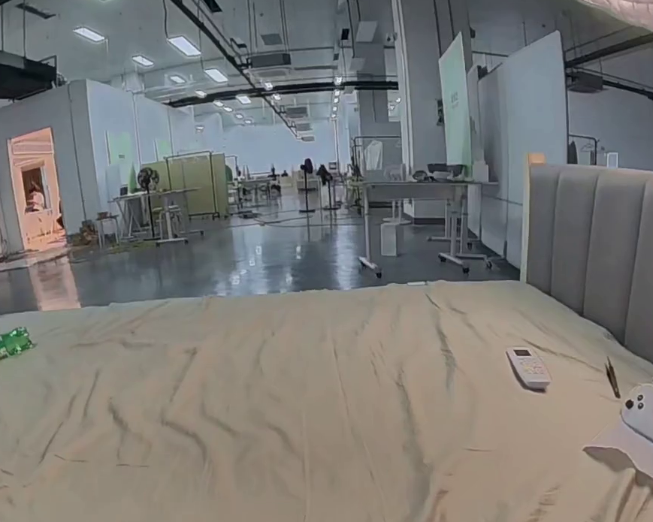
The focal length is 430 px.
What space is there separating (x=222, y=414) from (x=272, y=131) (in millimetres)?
7386

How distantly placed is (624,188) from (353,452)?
0.752 m

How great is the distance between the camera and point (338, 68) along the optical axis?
297.26 inches

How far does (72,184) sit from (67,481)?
24.427 feet

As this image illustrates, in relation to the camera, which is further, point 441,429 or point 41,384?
point 41,384

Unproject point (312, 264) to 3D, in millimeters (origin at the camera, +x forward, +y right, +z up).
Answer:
(3947, -123, -32)

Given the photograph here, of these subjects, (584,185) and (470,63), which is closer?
(584,185)

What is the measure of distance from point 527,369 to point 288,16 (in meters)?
8.318

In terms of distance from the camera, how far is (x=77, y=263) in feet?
16.560

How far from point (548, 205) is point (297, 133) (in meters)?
6.793

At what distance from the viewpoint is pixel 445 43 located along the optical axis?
5.673m

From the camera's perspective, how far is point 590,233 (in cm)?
87.9

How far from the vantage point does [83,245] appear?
21.017ft

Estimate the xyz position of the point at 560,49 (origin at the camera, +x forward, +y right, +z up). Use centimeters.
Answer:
(233.9, 150.3, 141.4)

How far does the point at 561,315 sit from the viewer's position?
906 mm

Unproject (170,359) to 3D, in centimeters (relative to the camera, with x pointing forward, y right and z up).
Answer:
(76.2, -29.7, -18.3)

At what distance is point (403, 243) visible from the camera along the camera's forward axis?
4.640 m

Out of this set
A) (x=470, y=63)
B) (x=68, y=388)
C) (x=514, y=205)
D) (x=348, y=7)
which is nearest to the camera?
(x=68, y=388)

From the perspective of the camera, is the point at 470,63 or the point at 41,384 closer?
the point at 41,384

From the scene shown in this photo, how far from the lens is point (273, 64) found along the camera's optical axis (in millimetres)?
7525

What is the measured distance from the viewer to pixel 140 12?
6427mm

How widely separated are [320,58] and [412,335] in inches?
305.89

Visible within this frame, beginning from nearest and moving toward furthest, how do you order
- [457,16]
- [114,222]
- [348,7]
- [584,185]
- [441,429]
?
[441,429] < [584,185] < [457,16] < [114,222] < [348,7]
